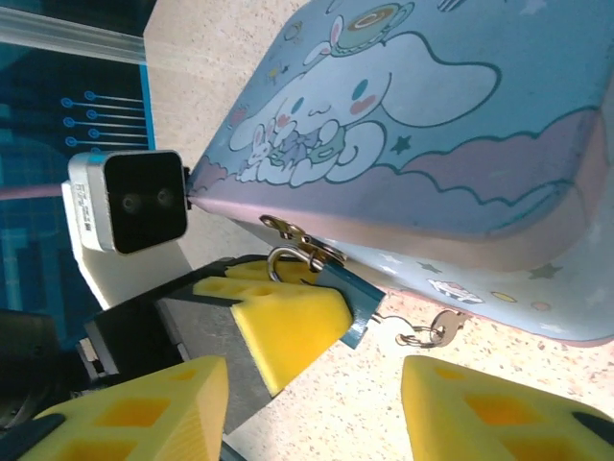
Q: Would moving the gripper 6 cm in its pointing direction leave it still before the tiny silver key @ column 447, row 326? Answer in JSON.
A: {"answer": true}
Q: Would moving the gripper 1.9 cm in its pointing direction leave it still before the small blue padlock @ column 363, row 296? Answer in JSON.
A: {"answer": true}
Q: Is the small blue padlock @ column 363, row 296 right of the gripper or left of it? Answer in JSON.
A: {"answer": "right"}
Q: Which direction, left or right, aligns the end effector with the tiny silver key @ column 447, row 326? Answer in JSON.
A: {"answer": "right"}
